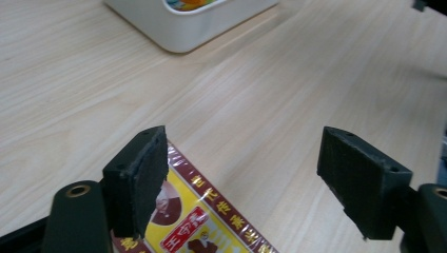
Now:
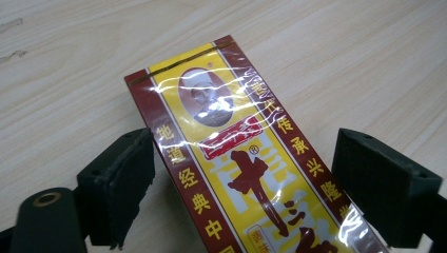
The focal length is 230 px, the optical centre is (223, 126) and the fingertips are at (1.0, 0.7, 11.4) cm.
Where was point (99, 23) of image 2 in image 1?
[46, 133]
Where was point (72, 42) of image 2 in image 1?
[19, 157]
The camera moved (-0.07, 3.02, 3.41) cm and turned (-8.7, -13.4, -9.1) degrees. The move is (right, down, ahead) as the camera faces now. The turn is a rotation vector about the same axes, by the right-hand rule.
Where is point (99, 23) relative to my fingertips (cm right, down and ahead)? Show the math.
Same point in image 1: (46, 133)
Lens distortion: small
Corrected for the turn = (46, 133) rotated by (8.7, 13.4, 9.1) degrees = (121, 78)
Disparity in y = 78 - 23 = 55 px
Pixels from centre = 78 - 126 = -48 px
Depth = (focal length * move down - pixels from centre * move ahead) / disparity = (230 * 3.02 - (-48) * 3.41) / 55 = (694.6 - (-163.68)) / 55 = 858.28 / 55 = 15.6 cm
Right of the camera = (x - centre x) * depth / focal length = (99 - 223) * 15.6 / 230 = -8.4 cm
Down from the camera = (y - centre y) * depth / focal length = (23 - 126) * 15.6 / 230 = -7.0 cm
From the fingertips = (right, down, depth) - fingertips = (-8.4, -7.0, 15.6) - (1.0, 0.7, 11.4) = (-9.4, -7.7, 4.2) cm
Between the fingers? no
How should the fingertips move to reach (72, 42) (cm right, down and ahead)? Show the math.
Same point in image 1: (19, 157)
Lens distortion: small
Corrected for the turn = (19, 157) rotated by (8.7, 13.4, 9.1) degrees = (100, 96)
Disparity in y = 96 - 42 = 54 px
Pixels from centre = 96 - 126 = -30 px
Depth = (focal length * move down - pixels from centre * move ahead) / disparity = (230 * 3.02 - (-30) * 3.41) / 54 = (694.6 - (-102.3)) / 54 = 796.9 / 54 = 14.8 cm
Right of the camera: about -9.9 cm
Down from the camera: about -5.5 cm
From the fingertips = (right, down, depth) - fingertips = (-9.9, -5.5, 14.8) - (1.0, 0.7, 11.4) = (-10.9, -6.2, 3.4) cm
Between the fingers? no
